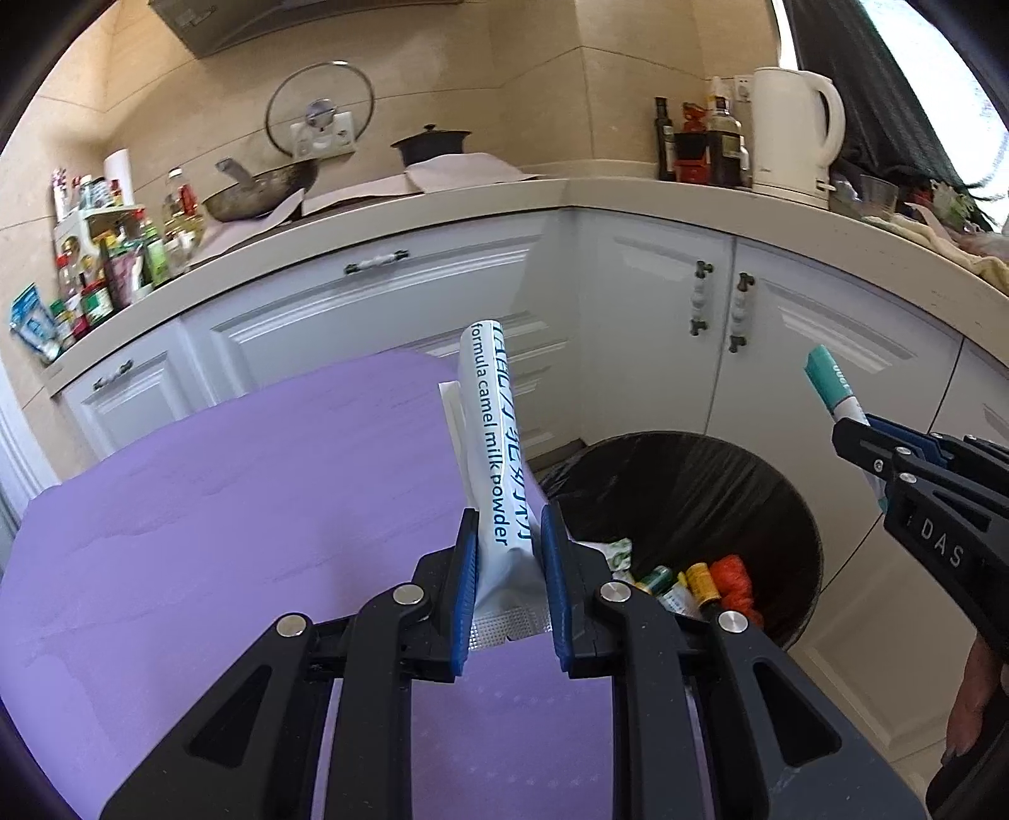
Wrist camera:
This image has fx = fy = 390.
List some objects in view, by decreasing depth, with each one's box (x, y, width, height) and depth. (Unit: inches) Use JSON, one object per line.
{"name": "black cooking pot", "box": [392, 124, 79, 43], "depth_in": 28.3}
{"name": "dark glass bottle", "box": [655, 97, 20, 84], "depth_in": 26.7}
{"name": "frying pan", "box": [204, 158, 114, 64], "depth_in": 22.2}
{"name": "dark glass bottle", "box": [708, 97, 34, 90], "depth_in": 21.6}
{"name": "black trash bin", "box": [541, 432, 282, 216], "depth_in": 15.0}

